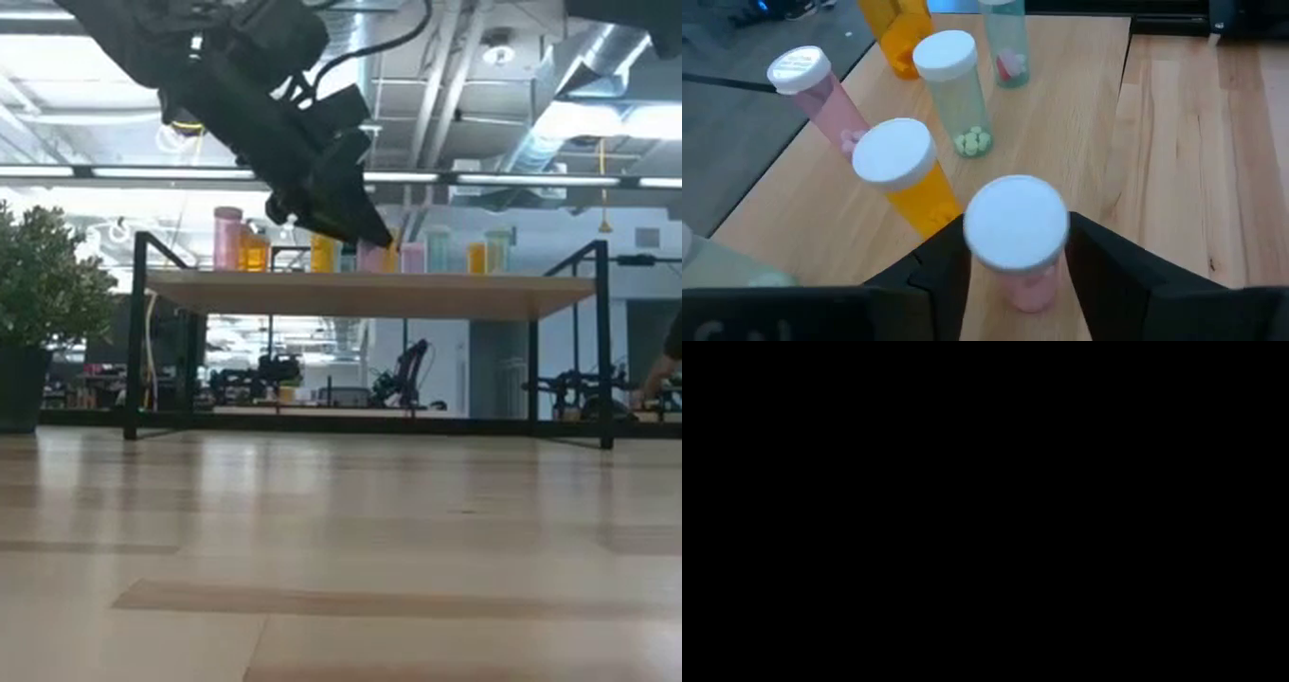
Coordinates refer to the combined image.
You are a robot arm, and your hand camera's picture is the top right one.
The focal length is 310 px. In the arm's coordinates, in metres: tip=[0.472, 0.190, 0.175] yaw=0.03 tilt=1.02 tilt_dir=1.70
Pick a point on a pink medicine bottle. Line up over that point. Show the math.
Pink medicine bottle: at (1019, 238)
Spot straight below the gripper: (1016, 226)
Error right in the image ≈ 0.002 m
Error up in the image ≈ -0.015 m
Image right, in the arm's axes = (cos(yaw), sin(yaw)) = (cos(0.03), sin(0.03)) = (1.000, 0.030)
Image up, in the arm's axes = (-sin(yaw), cos(yaw)) = (-0.030, 1.000)
Move = error right × image right + error up × image up = 0.002 × (1.000, 0.030) + (-0.015) × (-0.030, 1.000) = (0.002, -0.015) m
Target = tip + move = (0.472, 0.190) + (0.002, -0.015) = (0.474, 0.175) m
Distance to move = √(0.002² + (-0.015)²) = 0.015 m
Already lined up (within 0.02 m)? 0.015 < 0.02, so yes
